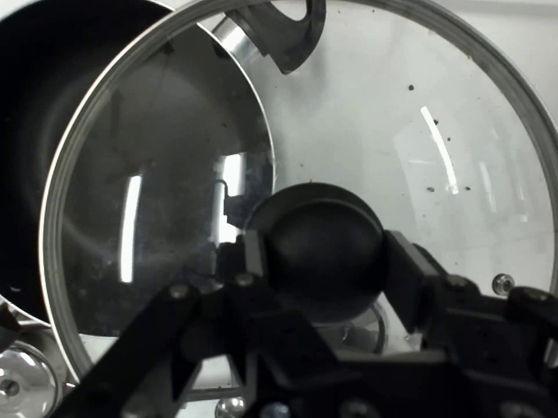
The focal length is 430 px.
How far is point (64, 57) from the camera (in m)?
0.355
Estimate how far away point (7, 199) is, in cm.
37.4
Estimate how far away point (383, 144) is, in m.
0.394
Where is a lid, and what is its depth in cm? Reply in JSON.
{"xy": [405, 119], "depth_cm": 38.9}
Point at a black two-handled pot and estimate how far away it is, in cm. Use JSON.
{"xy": [33, 64], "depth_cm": 34.2}
